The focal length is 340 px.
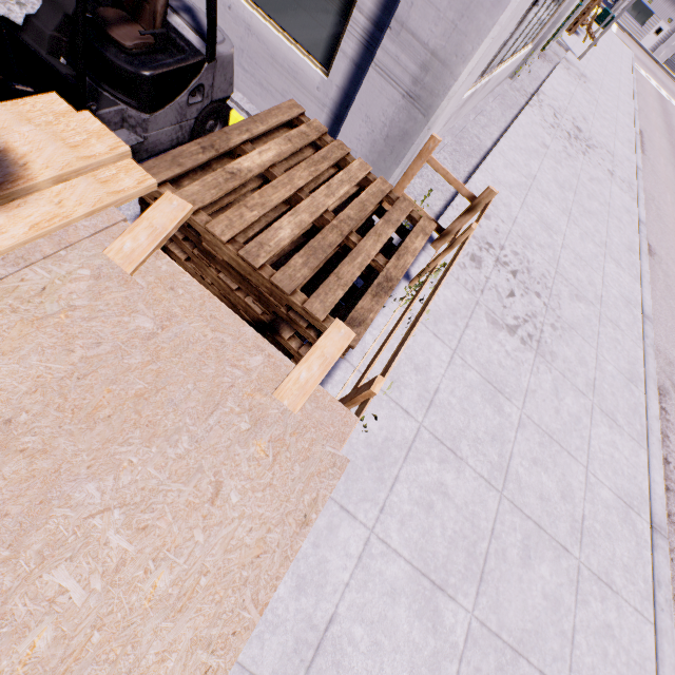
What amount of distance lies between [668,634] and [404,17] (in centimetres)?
754

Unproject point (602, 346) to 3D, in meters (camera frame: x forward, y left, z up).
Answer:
(6.32, -4.97, -0.17)

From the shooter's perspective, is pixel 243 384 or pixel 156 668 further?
pixel 243 384

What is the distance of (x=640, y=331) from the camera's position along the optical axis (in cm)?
729

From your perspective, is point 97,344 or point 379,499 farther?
point 379,499

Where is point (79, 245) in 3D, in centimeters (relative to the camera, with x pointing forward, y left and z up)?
(142, 109, 39)

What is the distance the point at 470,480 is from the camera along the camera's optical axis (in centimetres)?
379

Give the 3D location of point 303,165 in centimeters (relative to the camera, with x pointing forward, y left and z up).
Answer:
(305, 31, 156)

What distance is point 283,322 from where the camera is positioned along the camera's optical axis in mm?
2789

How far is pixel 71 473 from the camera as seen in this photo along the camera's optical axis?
1.11 m

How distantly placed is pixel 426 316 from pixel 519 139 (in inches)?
305

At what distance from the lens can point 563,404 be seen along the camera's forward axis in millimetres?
5082

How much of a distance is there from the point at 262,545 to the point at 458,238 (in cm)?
370

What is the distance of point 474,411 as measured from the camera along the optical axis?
4250 mm

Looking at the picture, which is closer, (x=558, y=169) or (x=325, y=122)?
(x=325, y=122)

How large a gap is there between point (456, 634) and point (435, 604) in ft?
0.99

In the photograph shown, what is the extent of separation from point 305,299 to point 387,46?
315cm

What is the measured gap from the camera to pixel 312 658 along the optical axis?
252cm

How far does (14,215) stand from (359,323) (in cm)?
193

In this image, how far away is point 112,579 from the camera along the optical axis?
1041 mm

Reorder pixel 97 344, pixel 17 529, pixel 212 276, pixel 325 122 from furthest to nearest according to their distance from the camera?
pixel 325 122
pixel 212 276
pixel 97 344
pixel 17 529

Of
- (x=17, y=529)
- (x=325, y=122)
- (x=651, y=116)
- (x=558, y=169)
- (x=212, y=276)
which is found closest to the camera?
(x=17, y=529)

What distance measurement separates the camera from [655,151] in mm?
18156
